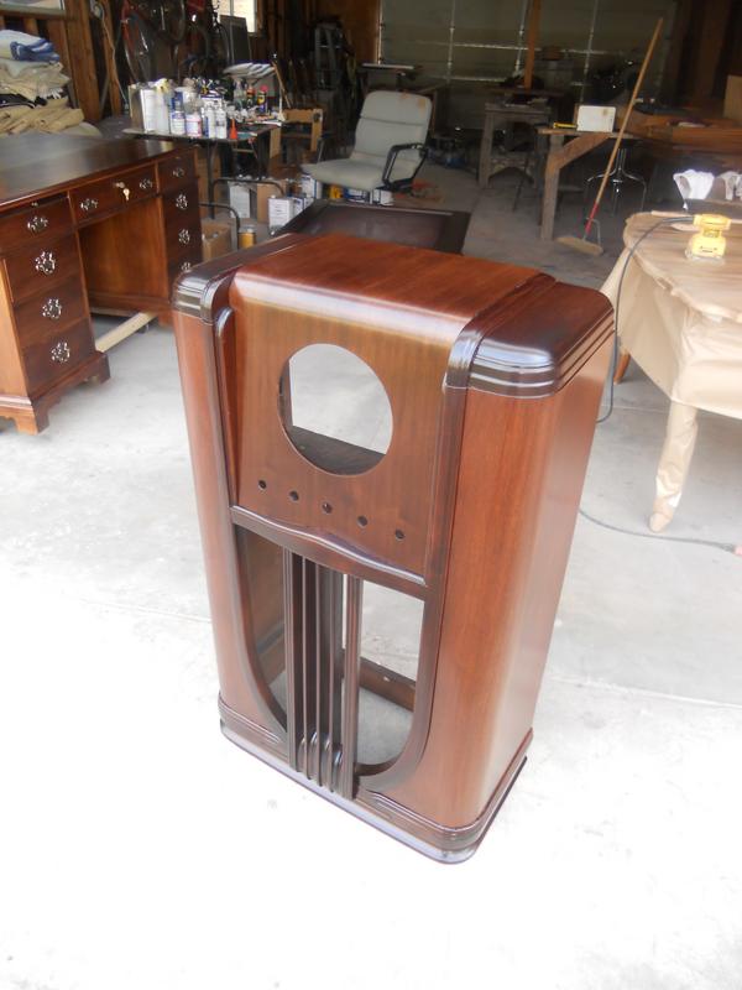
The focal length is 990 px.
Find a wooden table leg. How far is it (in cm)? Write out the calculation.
Position in the image: (673, 463)
Edges: (658, 531), (686, 406)
Apparent span = √((686 - 658)² + (531 - 406)²) = 128 px
True span ≈ 34.4 cm
Depth = focal length · true span / apparent span = 990 · 34.4 / 128 = 266.1 cm
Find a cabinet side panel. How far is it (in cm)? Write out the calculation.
Position in the image: (501, 587)
Edges: (449, 824), (605, 345)
Apparent span = √((605 - 449)² + (824 - 345)²) = 504 px
True span ≈ 81.5 cm
Depth = focal length · true span / apparent span = 990 · 81.5 / 504 = 160.1 cm
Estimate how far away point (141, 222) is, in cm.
393.6
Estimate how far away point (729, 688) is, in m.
2.291
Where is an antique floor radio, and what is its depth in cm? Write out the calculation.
Position in the image: (387, 511)
Edges: (377, 244), (402, 838)
Apparent span = √((402 - 377)² + (838 - 244)²) = 595 px
True span ≈ 97.1 cm
Depth = focal length · true span / apparent span = 990 · 97.1 / 595 = 161.6 cm
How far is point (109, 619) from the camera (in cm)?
243.6
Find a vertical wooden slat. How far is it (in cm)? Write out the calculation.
Position in the image: (350, 686)
Edges: (348, 797), (355, 579)
Apparent span = √((355 - 348)² + (797 - 579)²) = 218 px
True span ≈ 39.4 cm
Depth = focal length · true span / apparent span = 990 · 39.4 / 218 = 178.9 cm
